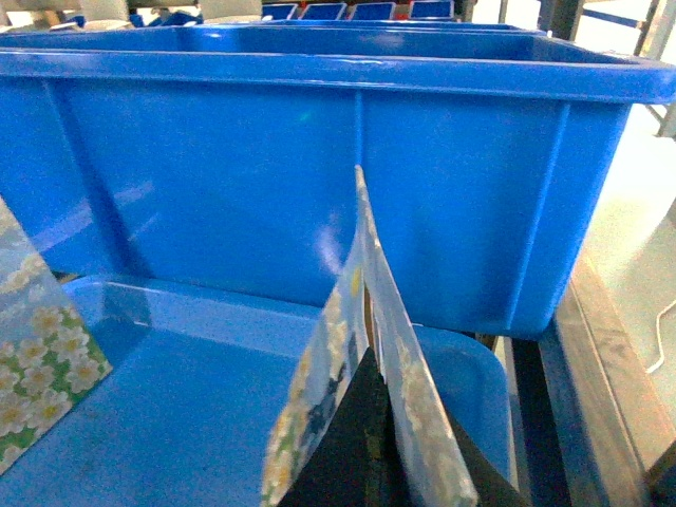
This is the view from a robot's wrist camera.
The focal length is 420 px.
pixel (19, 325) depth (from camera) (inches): 8.9
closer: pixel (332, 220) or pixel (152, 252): pixel (332, 220)
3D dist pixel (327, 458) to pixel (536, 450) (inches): 9.0
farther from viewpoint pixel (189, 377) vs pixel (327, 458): pixel (189, 377)
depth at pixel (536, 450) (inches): 9.7
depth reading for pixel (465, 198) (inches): 9.1
